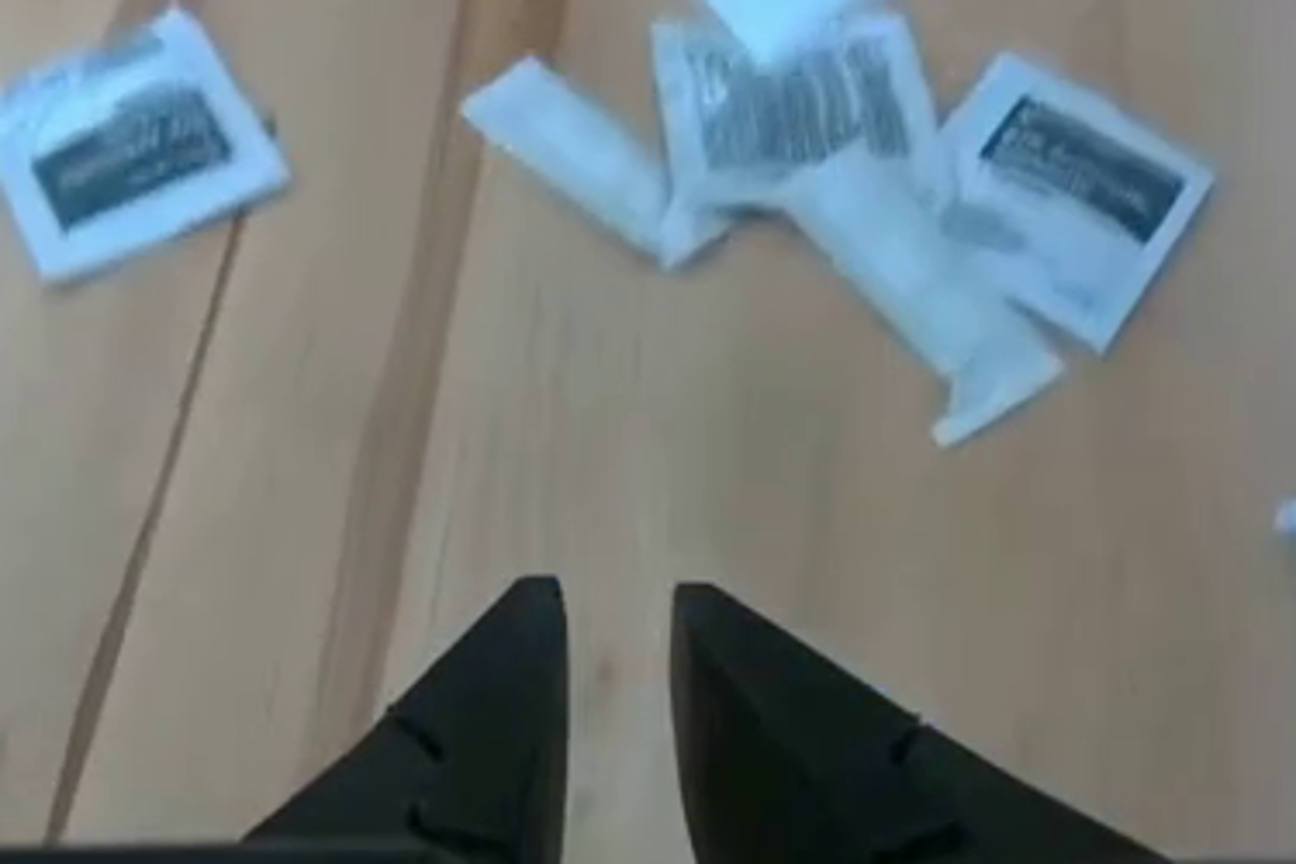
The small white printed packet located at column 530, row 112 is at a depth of 0.232 metres.
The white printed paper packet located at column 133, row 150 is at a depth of 0.226 metres.
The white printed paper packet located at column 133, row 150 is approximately 0.051 metres in width.
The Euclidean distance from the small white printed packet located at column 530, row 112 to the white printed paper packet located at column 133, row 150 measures 0.081 metres.
